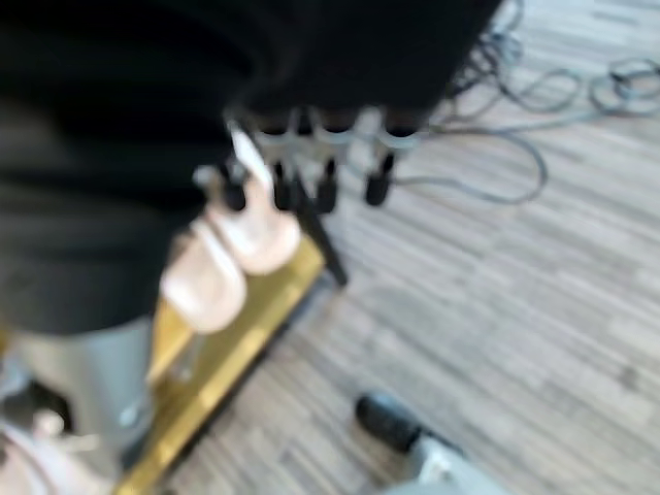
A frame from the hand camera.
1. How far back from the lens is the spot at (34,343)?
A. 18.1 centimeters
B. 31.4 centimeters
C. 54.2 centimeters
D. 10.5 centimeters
D
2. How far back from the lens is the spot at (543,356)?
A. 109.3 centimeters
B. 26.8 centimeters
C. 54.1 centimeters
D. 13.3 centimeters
C
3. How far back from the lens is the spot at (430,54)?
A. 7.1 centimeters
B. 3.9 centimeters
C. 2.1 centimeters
A
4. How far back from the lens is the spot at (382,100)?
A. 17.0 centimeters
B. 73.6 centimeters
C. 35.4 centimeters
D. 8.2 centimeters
D
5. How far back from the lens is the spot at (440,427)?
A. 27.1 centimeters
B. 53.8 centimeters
B
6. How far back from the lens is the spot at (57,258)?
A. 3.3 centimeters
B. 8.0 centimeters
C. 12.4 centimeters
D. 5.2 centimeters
B
